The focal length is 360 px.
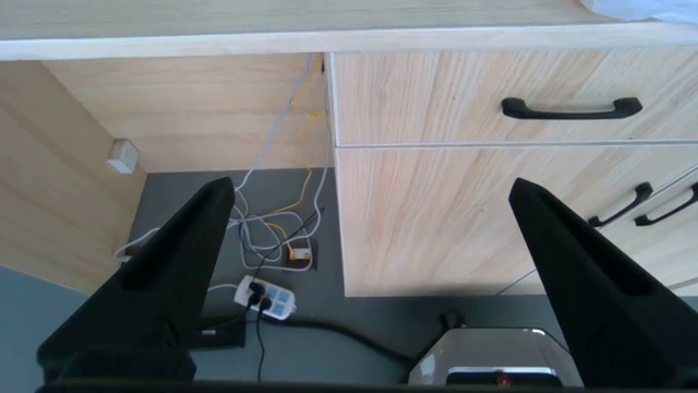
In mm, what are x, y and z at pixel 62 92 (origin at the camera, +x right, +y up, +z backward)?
(-698, 262, -903)

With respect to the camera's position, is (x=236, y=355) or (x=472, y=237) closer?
(x=472, y=237)

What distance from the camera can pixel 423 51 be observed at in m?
0.287

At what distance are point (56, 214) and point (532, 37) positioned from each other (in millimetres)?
1047

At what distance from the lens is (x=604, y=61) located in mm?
302

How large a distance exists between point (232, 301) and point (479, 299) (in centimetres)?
70.0

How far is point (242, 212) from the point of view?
1.149m

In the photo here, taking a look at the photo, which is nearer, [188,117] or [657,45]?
[657,45]

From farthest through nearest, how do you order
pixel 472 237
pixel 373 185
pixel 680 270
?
pixel 680 270 → pixel 472 237 → pixel 373 185

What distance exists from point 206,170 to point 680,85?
1.168 metres

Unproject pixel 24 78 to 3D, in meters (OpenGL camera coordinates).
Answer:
(-0.706, 0.265, -0.809)

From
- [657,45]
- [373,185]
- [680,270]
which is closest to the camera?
[657,45]

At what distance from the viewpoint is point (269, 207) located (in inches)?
45.22

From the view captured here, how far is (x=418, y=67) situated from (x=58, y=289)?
1247mm

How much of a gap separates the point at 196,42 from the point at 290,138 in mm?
803

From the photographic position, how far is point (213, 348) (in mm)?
982

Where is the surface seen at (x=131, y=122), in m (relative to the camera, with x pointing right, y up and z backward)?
(-0.599, 0.212, -1.019)

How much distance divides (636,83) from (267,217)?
0.965 metres

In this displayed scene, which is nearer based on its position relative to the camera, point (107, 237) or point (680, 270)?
point (680, 270)

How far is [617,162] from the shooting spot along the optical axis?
1.430ft

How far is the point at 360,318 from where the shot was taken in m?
1.026

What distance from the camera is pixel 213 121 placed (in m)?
1.016

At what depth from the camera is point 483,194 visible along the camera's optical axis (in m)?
0.501
